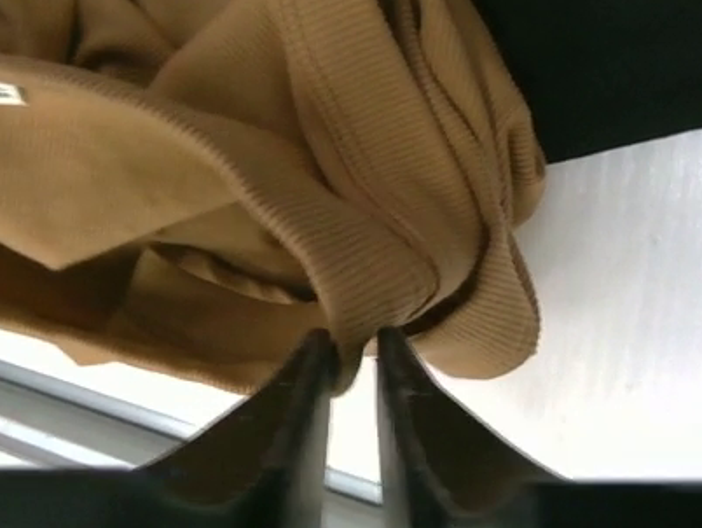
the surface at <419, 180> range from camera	0.149 meters
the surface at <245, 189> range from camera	0.130 meters
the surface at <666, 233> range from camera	0.176 meters
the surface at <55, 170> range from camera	0.165 meters
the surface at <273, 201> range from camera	0.131 meters
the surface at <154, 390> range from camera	0.270 meters
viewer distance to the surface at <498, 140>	0.161 meters
